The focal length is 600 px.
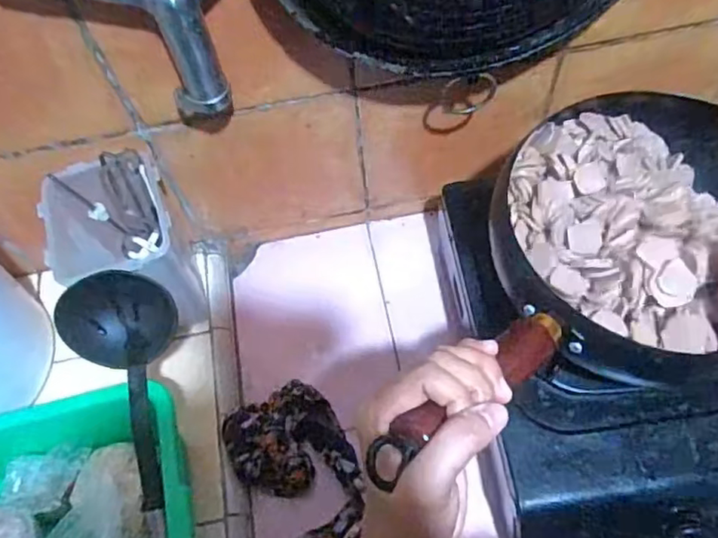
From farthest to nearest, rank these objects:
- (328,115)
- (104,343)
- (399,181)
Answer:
(399,181), (328,115), (104,343)

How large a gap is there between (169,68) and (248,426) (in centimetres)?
34.9

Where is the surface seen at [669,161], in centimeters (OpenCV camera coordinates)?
(28.4, -9.9, 55.0)

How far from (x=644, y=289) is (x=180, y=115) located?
16.40 inches

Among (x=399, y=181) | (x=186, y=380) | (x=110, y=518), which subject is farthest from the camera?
(x=399, y=181)

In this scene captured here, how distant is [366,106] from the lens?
0.585 m

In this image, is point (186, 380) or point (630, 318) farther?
point (186, 380)

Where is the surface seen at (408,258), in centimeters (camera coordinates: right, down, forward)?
(6.1, -1.3, 73.7)

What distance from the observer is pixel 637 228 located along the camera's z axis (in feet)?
1.512

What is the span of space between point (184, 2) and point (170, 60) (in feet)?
0.232

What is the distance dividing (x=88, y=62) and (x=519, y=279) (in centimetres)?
39.1

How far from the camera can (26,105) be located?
0.524 metres

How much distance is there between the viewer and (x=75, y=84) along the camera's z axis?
19.95 inches

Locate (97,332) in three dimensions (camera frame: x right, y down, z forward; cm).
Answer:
(-22.9, 5.6, 52.5)

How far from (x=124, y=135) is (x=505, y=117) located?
1.305 feet

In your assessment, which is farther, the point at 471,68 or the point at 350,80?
the point at 350,80

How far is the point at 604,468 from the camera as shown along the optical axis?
1.631 feet

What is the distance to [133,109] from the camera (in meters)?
0.537

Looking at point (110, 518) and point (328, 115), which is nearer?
point (110, 518)

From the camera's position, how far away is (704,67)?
2.008 feet

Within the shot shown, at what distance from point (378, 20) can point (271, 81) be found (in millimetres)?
131

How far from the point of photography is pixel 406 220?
754mm

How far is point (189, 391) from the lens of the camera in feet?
2.111
